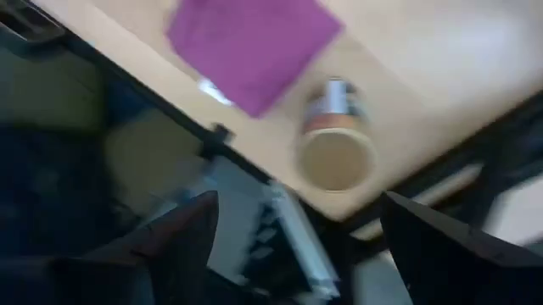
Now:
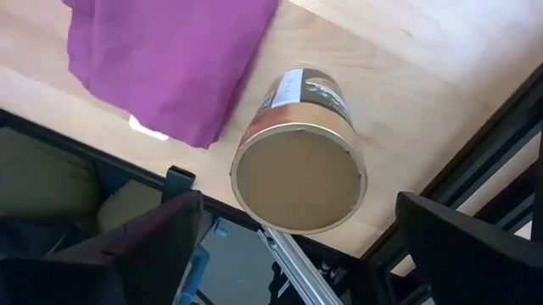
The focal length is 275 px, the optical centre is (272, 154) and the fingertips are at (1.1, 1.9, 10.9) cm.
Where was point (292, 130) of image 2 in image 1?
[341, 132]
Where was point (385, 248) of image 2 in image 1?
[358, 219]
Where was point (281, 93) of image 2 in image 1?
[332, 103]
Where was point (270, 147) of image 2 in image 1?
[326, 138]
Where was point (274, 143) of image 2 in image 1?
[329, 137]
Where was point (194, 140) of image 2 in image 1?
[254, 112]
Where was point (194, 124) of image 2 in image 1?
[257, 102]
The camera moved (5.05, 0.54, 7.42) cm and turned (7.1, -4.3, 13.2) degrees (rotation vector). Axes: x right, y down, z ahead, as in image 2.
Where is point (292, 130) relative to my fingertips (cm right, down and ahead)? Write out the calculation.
In image 1: (341, 132)
Lens distortion: small
Corrected for the turn = (341, 132) rotated by (-7.1, 4.3, -13.2) degrees = (360, 148)
Parallax in x = 360 - 292 = 68 px
Pixels from centre = 360 - 272 = 88 px
Depth = (focal length * move right - pixels from centre * move ahead) / parallax = (275 * 5.05 - 88 * 7.42) / 68 = (1388.75 - 652.96) / 68 = 735.79 / 68 = 10.8 cm
Right of the camera = (x - centre x) * depth / focal length = (292 - 272) * 10.8 / 275 = 0.8 cm
Down from the camera = (y - centre y) * depth / focal length = (130 - 154) * 10.8 / 275 = -0.9 cm
Offset = (right, down, depth) - fingertips = (0.8, -0.9, 10.8) - (1.1, 1.9, 10.9) = (-0.3, -2.8, -0.1) cm
Between the fingers? no
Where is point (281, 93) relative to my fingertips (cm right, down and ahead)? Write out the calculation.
In image 1: (332, 103)
Lens distortion: small
Corrected for the turn = (332, 103) rotated by (-7.1, 4.3, -13.2) degrees = (343, 122)
Parallax in x = 343 - 281 = 62 px
Pixels from centre = 343 - 272 = 71 px
Depth = (focal length * move right - pixels from centre * move ahead) / parallax = (275 * 5.05 - 71 * 7.42) / 62 = (1388.75 - 526.82) / 62 = 861.93 / 62 = 13.9 cm
Right of the camera = (x - centre x) * depth / focal length = (281 - 272) * 13.9 / 275 = 0.5 cm
Down from the camera = (y - centre y) * depth / focal length = (93 - 154) * 13.9 / 275 = -3.1 cm
Offset = (right, down, depth) - fingertips = (0.5, -3.1, 13.9) - (1.1, 1.9, 10.9) = (-0.6, -5.0, 3.0) cm
Between the fingers? no
